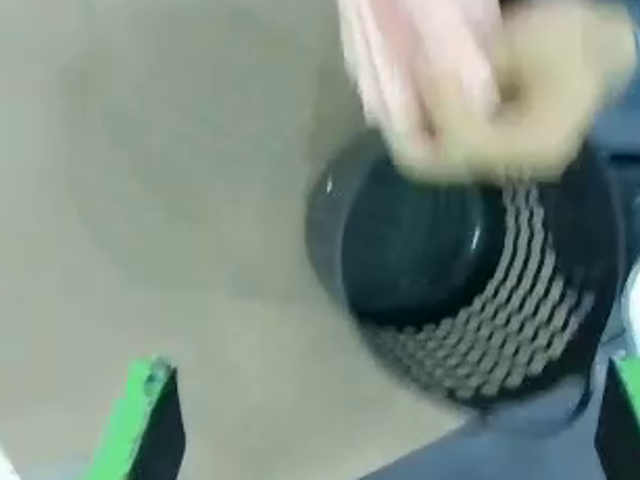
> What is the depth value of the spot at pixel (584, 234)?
624 mm
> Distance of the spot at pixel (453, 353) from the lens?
671 mm
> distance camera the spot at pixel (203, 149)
674 mm
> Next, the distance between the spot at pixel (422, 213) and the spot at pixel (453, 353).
147 mm
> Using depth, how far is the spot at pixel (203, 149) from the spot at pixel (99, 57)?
125 mm
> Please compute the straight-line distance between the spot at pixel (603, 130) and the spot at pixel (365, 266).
1383 mm
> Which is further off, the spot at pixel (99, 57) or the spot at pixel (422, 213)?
the spot at pixel (422, 213)
